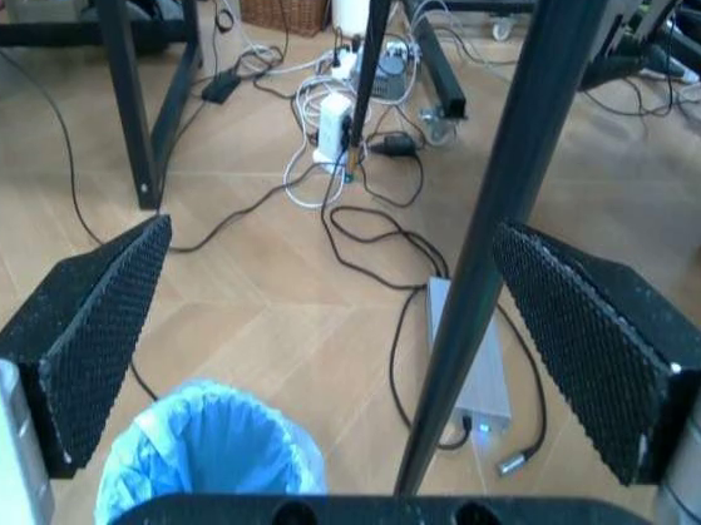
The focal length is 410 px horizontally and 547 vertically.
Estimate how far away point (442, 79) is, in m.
1.28
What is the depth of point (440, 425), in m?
0.48
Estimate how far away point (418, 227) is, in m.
1.09
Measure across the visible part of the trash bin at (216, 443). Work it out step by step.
Real size ≈ 22.9 cm
Edges: (108, 458), (303, 431)
Size in pixels = √((303 − 108)² + (458 − 431)²) = 197 px
